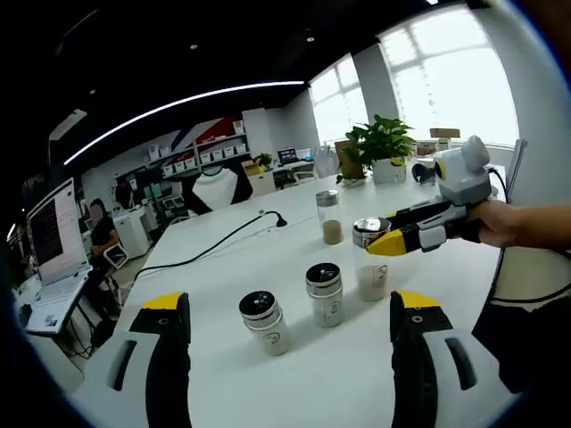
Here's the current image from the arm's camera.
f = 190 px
Is point 235,330 further away from the camera than point 264,313? Reply YES or NO.
Answer:
YES
Is point 369,259 further away from the camera than point 308,139? Reply YES or NO.
Answer:
NO
Is point 194,170 further away from the camera than point 356,361? Reply YES or NO.
Answer:
YES
